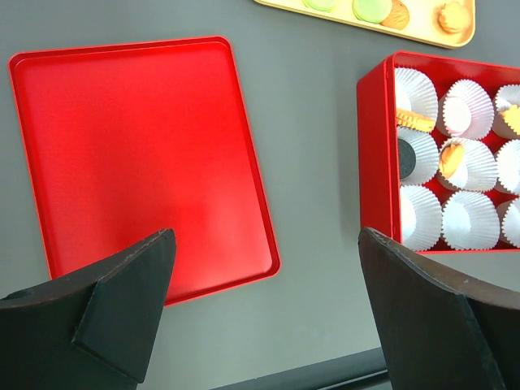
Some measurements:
If the gripper's shell got scuffed by the pink cookie at (457, 114), which side, right or left in the camera's view, would the scuff most likely be on?
right

Which sideways direction, left or right, would not bring the gripper nearer to the paper cup at (470, 217) as the camera sees it?
left

Which side of the image is free of the pink cookie at (457, 114), left or right?
left

